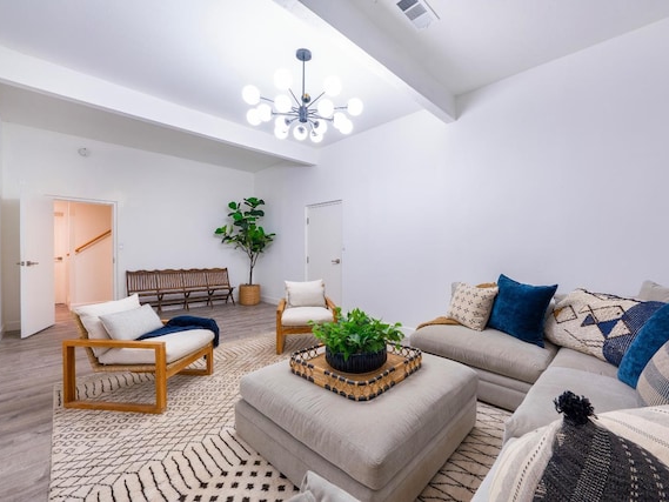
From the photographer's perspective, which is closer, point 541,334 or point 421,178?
point 541,334

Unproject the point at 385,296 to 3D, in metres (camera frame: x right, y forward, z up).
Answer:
(0.73, 4.25, -0.65)

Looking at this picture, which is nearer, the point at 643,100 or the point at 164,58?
the point at 643,100

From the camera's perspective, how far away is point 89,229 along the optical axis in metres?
6.64

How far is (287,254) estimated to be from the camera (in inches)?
236

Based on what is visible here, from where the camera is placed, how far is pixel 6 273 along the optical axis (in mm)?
4498

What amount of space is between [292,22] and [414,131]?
204cm

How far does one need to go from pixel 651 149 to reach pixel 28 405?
513 centimetres

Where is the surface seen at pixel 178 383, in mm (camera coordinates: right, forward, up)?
(-1317, 2640, -1127)

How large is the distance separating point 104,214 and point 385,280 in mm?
6211

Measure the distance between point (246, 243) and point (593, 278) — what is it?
18.5ft

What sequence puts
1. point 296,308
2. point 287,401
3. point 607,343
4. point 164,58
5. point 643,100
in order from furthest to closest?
point 296,308, point 164,58, point 643,100, point 607,343, point 287,401

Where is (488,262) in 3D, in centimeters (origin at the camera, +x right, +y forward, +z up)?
(167, 318, -13)

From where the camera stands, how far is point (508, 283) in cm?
257

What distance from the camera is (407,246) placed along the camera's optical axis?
393 cm

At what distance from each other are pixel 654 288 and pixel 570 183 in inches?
42.8

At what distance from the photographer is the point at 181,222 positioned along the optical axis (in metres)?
6.06

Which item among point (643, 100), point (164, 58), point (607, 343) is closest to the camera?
point (607, 343)

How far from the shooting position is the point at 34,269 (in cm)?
424

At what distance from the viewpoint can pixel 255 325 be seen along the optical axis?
4.63 metres

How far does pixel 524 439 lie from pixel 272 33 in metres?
3.01

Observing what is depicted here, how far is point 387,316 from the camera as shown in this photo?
13.9 ft

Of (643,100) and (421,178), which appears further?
(421,178)
